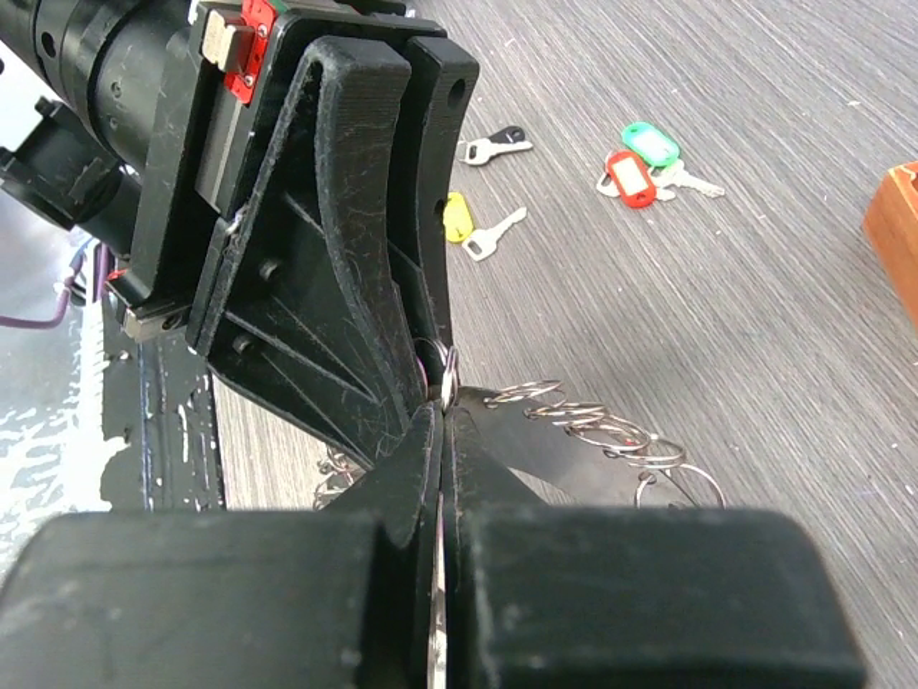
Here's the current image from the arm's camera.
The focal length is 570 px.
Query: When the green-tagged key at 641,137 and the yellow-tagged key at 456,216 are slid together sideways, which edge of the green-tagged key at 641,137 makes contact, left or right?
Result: left
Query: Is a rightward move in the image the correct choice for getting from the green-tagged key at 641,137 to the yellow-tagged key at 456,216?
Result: no
